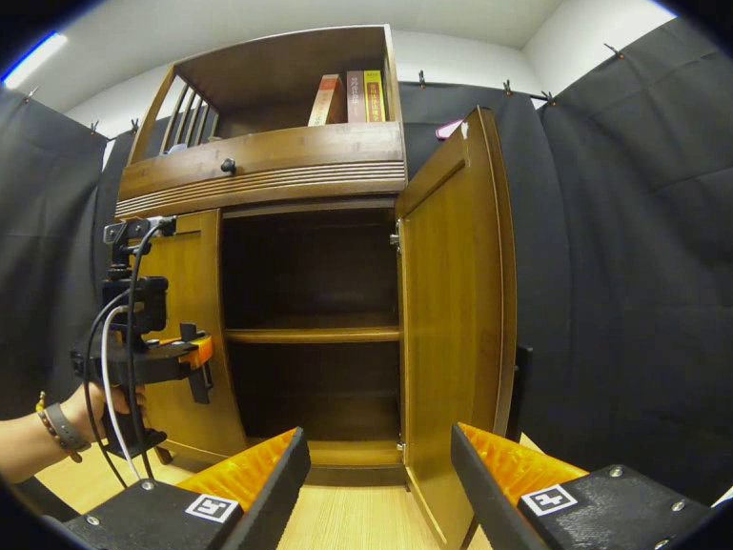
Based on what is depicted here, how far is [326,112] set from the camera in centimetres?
66.5

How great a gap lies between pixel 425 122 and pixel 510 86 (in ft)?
2.04

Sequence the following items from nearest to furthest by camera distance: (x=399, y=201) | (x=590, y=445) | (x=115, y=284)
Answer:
(x=115, y=284) < (x=399, y=201) < (x=590, y=445)

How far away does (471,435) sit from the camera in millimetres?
125

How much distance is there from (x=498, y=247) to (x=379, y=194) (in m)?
0.35

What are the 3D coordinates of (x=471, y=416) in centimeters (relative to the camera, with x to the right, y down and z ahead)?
(8.3, 12.5, 20.7)

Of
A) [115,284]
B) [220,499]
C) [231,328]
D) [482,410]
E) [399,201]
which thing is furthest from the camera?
[231,328]

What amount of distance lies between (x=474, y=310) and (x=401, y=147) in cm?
39.6

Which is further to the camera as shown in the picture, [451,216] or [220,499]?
[451,216]

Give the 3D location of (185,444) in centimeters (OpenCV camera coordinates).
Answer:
(-38.2, 39.7, 46.2)

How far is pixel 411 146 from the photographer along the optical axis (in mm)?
1046

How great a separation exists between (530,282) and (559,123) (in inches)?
35.15

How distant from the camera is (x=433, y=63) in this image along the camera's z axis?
113.6 centimetres

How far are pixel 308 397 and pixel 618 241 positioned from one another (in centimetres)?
129.7

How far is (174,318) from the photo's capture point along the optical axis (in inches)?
18.31

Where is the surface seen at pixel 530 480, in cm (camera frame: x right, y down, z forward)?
(5.9, 8.3, 7.4)

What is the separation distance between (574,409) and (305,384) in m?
1.11

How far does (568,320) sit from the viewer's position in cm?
104.8

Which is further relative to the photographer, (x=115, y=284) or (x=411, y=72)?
(x=411, y=72)

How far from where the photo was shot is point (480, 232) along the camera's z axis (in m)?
0.20

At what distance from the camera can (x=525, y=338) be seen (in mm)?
1045

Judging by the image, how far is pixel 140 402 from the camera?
0.821 feet

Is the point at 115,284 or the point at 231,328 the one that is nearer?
the point at 115,284
